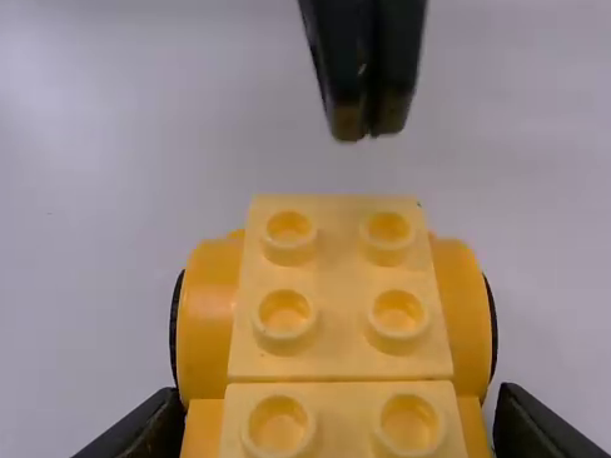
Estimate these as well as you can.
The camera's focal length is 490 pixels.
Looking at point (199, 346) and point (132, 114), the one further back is point (132, 114).
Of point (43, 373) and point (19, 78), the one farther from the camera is point (19, 78).
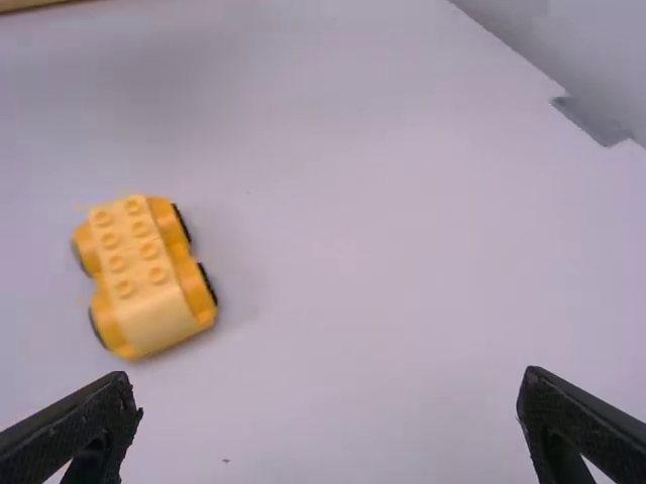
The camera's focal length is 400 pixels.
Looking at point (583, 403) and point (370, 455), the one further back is point (370, 455).
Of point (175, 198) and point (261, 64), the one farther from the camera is point (261, 64).
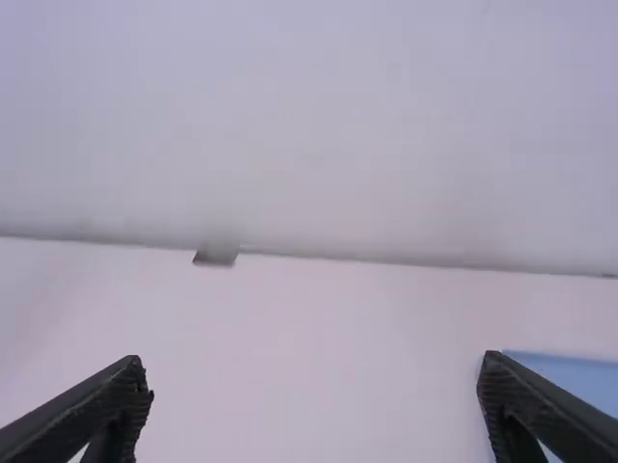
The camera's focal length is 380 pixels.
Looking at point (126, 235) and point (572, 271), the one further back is point (126, 235).
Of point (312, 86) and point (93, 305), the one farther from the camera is point (93, 305).
